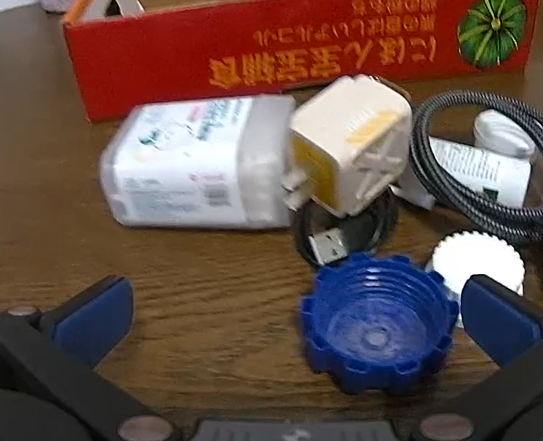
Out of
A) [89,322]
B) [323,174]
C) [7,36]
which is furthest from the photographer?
[7,36]

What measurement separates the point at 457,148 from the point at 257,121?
0.307 feet

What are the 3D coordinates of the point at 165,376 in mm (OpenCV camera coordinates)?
(-39, 58, 182)

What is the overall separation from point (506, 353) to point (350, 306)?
2.92 inches

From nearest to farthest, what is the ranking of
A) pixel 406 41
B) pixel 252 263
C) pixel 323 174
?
pixel 323 174, pixel 252 263, pixel 406 41

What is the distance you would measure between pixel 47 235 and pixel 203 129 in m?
0.100

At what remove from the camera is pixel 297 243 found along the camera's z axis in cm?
22.3

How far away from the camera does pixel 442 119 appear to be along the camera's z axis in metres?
0.303

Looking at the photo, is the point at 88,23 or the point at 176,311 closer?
the point at 176,311

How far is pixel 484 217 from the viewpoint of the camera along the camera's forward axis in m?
0.200

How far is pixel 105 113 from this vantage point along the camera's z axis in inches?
12.83

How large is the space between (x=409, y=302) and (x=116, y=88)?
9.12 inches

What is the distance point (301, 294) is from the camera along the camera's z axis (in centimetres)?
20.8

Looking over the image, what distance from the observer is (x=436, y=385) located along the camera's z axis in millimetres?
170

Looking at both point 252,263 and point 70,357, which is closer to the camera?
point 70,357

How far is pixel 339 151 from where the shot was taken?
0.613ft

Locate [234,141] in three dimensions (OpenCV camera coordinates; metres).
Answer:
(-0.016, -0.033, 0.216)

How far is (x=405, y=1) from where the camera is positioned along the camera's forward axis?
0.985ft

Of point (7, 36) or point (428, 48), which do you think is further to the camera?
point (7, 36)

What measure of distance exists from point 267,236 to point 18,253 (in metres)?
0.125

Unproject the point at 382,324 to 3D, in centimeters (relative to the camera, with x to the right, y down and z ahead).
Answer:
(3.8, 3.7, 17.3)

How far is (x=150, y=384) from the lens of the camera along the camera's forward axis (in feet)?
0.591
